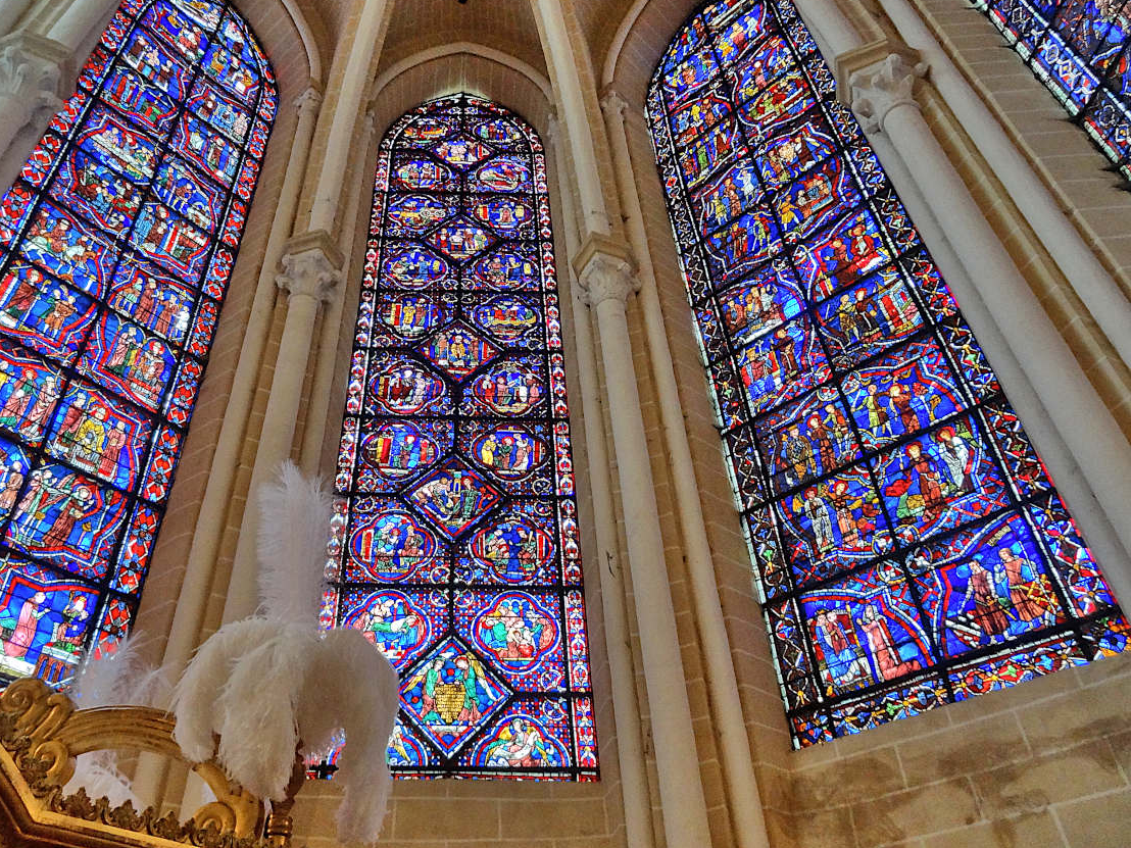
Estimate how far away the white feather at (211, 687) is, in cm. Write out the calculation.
Endpoints: (255, 615), (187, 760)
Physical size ≈ 39.9 cm
Apparent size = sqrt((255 - 187)^2 + (760 - 615)^2) = 160 px
Focal length ≈ 930 px
Depth = focal length * physical size / apparent size = 930 * 39.9 / 160 = 231.9 cm
